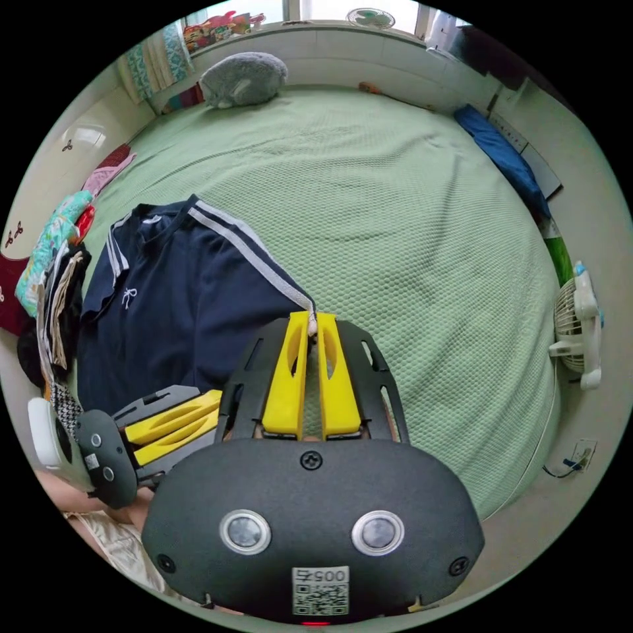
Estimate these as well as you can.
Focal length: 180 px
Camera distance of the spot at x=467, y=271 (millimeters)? Close to 258 millimeters.
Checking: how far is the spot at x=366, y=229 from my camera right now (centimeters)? Roughly 26.0 centimeters.
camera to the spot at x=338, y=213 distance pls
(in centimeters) The camera is 26.8 centimeters from the spot at x=338, y=213.
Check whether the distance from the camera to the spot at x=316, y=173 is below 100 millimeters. no
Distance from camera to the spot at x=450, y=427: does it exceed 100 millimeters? yes
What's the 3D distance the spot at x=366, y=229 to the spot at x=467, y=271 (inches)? Close to 7.8 inches.
